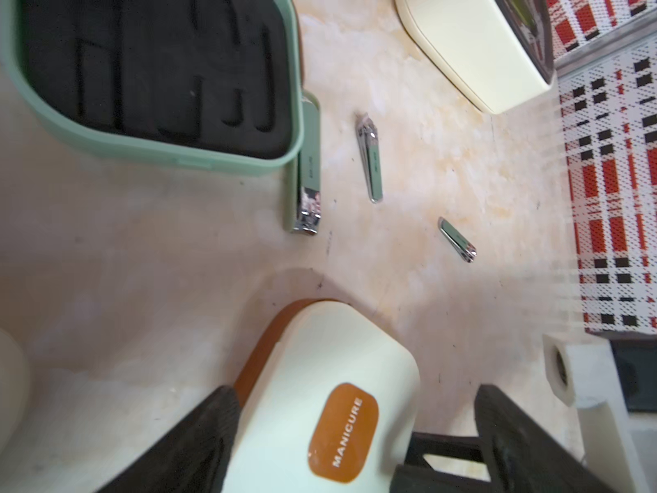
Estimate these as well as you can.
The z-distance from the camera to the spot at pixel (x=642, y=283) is 49.0 cm.
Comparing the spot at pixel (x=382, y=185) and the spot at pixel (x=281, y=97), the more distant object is the spot at pixel (x=382, y=185).
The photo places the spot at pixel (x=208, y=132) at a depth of 13.0 cm.
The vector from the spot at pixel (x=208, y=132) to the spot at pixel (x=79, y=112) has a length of 4.2 cm.
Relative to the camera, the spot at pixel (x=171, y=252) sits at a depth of 12.9 cm.
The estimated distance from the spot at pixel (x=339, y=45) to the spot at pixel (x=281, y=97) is 8.2 cm.
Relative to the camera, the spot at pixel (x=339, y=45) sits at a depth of 19.7 cm.
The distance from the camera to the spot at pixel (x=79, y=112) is 10.5 cm.
